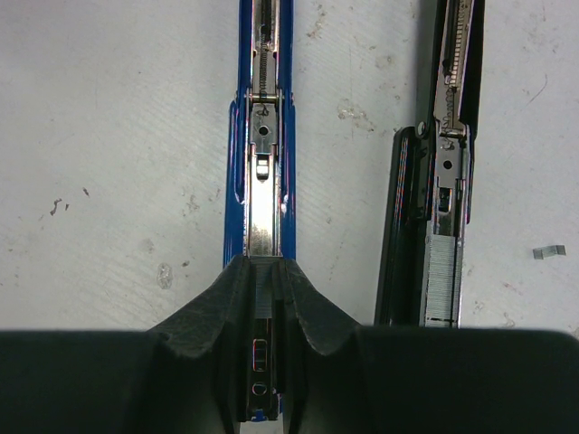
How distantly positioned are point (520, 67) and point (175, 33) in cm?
18.0

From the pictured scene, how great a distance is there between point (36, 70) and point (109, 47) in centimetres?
3.7

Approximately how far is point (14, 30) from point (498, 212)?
0.260 m

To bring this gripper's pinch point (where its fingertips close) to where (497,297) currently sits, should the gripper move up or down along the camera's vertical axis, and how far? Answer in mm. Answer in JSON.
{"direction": "down", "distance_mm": 23}

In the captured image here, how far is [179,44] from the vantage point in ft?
0.635

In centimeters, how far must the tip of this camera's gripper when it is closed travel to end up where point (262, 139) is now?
5.4

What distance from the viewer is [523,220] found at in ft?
0.676

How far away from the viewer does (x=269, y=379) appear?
15.2cm

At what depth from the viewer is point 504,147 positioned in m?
0.207

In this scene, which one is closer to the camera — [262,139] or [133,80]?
[262,139]

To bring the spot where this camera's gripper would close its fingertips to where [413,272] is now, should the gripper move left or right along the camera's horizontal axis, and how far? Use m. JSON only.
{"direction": "right", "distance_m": 0.066}

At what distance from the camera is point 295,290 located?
0.106m

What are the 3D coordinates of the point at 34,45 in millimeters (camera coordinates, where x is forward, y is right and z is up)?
(187, -126, 85)

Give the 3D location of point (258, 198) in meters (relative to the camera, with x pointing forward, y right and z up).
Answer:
(0.164, -0.013, 0.008)

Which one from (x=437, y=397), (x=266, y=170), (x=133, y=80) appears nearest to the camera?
(x=437, y=397)

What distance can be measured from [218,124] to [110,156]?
0.180ft

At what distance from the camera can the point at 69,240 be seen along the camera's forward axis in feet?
0.604

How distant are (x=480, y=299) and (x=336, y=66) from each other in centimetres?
13.9

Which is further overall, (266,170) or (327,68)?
(327,68)

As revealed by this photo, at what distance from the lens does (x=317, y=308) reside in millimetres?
93

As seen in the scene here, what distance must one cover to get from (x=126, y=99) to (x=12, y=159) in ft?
0.205

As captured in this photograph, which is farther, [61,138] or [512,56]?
[512,56]

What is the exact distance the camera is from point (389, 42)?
20.4 centimetres

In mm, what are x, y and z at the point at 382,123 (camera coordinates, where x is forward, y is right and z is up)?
(201, 47, 48)

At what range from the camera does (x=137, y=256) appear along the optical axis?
0.613ft

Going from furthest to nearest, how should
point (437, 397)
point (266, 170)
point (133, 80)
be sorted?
point (133, 80), point (266, 170), point (437, 397)

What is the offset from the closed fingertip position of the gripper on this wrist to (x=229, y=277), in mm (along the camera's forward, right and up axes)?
(-31, -8, 0)
